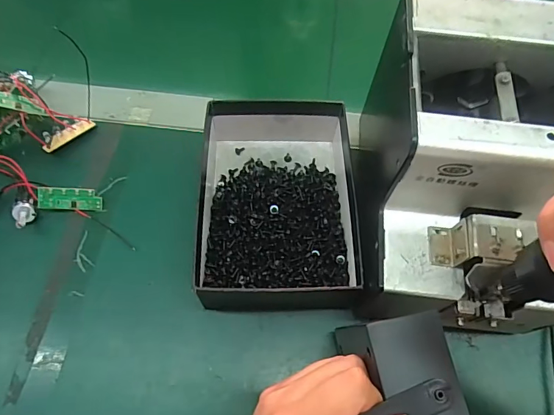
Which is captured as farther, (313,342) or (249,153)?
(249,153)

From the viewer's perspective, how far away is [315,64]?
702mm

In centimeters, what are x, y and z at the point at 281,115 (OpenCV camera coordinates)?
(0.4, -7.8, 35.0)

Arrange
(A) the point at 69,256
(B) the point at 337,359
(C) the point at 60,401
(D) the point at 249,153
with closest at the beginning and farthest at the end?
(B) the point at 337,359
(C) the point at 60,401
(A) the point at 69,256
(D) the point at 249,153

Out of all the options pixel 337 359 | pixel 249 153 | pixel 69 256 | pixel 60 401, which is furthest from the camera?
pixel 249 153

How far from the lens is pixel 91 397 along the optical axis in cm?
28.1

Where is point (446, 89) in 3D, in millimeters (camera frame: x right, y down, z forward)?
(119, -83, 288)

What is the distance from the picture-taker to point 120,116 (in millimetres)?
389

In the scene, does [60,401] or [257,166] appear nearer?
[60,401]

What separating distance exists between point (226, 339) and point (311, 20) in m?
0.56

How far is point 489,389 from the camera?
293 mm

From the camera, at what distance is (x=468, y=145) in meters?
0.21

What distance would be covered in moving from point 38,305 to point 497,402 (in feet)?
1.11

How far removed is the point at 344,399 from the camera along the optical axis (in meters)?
0.19

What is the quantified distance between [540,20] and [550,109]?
59 mm

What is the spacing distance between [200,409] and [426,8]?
29.4 cm

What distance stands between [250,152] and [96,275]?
162 mm

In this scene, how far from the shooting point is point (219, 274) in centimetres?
29.6

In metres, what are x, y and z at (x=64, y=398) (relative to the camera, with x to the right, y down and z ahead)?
(-0.144, 0.130, 0.280)

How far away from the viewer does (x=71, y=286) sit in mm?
312

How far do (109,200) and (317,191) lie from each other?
0.17 m

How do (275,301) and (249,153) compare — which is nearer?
(275,301)

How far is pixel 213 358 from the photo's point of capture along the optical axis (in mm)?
292
